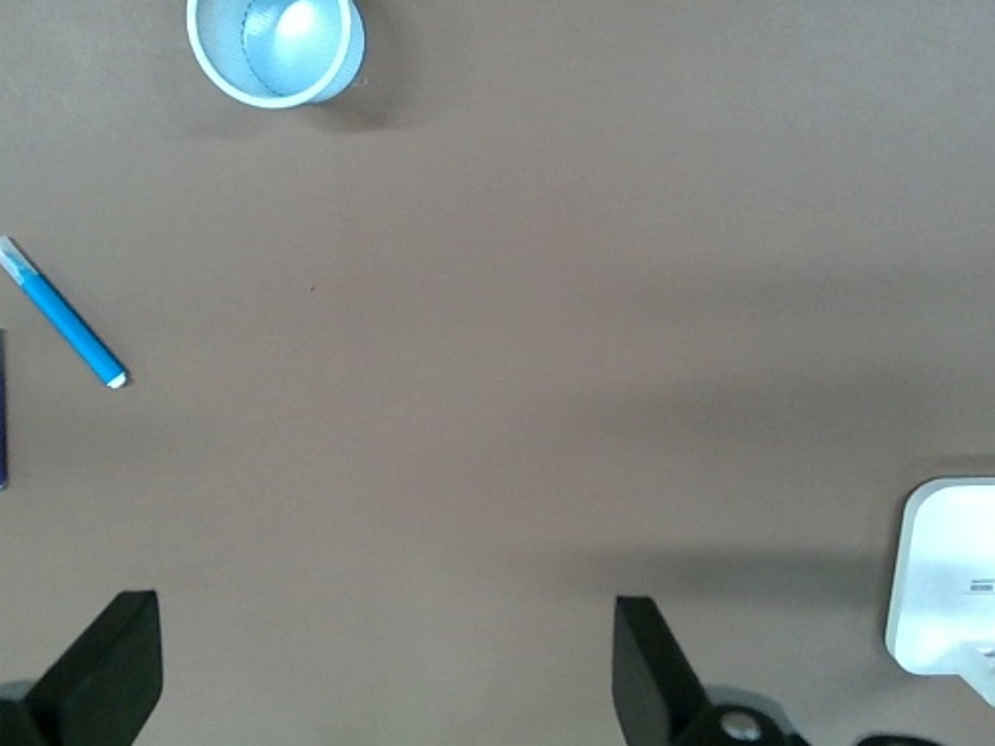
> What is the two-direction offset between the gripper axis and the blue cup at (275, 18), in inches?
left: 3.8 inches / up: 8.8 inches
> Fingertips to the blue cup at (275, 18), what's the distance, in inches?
17.1 inches
